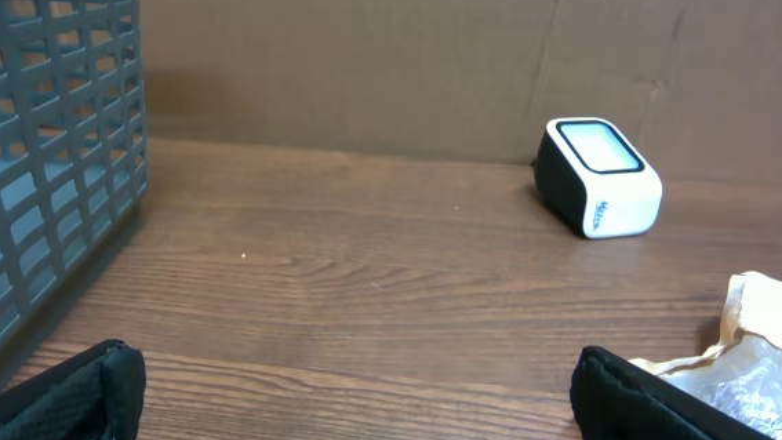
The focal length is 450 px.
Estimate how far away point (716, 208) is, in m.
0.520
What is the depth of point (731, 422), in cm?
6.3
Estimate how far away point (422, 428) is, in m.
0.263
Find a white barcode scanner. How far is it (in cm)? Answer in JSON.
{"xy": [600, 177], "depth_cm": 43.6}
